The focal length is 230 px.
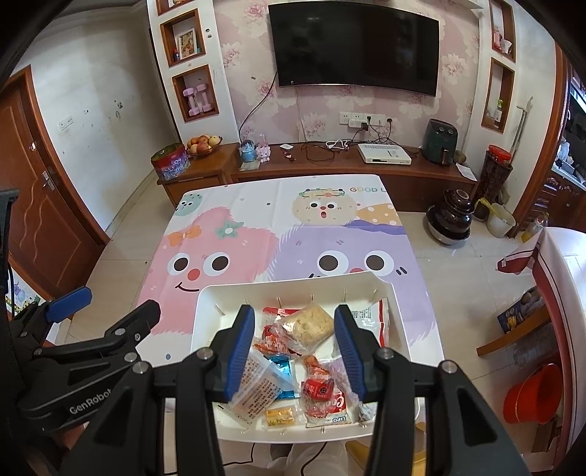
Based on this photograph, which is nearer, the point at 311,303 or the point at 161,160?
the point at 311,303

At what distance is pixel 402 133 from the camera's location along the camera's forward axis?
1378 millimetres

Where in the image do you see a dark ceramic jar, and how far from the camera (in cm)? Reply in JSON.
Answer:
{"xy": [449, 216], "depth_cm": 116.7}

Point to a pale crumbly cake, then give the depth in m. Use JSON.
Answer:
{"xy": [310, 324], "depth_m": 0.339}

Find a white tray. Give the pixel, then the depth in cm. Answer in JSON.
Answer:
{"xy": [209, 311], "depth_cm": 36.8}

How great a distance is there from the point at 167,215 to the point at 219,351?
2.04 meters

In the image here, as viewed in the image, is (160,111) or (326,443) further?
(160,111)

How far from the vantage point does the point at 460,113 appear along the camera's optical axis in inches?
44.15

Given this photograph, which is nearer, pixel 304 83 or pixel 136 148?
pixel 304 83

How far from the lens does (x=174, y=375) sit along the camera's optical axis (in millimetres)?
68

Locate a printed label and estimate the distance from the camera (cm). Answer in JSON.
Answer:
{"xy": [260, 388], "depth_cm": 26.2}

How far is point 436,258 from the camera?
1224 mm

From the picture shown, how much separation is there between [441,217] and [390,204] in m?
0.96

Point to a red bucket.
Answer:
(531, 395)

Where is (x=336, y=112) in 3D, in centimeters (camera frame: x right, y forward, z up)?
(30.0, 133.6, 97.9)

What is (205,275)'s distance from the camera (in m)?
0.48

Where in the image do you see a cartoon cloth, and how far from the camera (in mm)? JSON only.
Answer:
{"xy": [256, 227], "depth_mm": 562}

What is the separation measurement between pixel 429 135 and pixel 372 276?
1.47m

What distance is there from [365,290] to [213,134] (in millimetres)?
1545

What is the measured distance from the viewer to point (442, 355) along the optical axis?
0.31 meters

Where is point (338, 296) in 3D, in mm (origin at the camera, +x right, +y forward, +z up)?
(79, 383, -77)

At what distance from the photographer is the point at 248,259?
1.639ft

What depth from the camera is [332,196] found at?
0.61m
